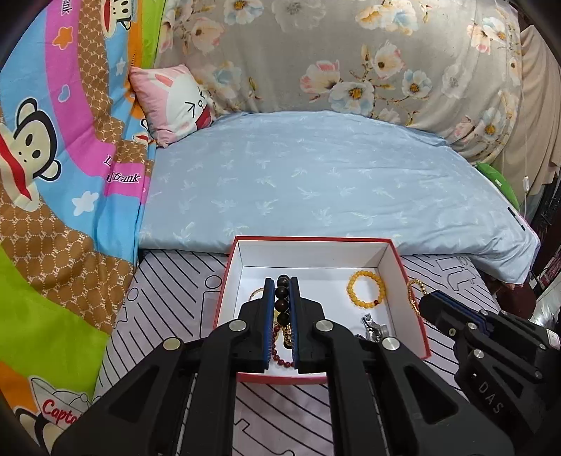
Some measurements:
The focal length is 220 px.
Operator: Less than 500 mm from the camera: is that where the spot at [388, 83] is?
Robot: no
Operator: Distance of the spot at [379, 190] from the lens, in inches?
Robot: About 17.8 in from the camera.
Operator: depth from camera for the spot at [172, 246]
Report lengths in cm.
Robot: Close to 33.1 cm.
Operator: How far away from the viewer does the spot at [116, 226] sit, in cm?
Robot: Depth: 31.5 cm.
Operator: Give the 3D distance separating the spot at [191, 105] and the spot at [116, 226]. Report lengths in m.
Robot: ~0.615 m
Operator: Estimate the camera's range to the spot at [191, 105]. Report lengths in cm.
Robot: About 69.9 cm.
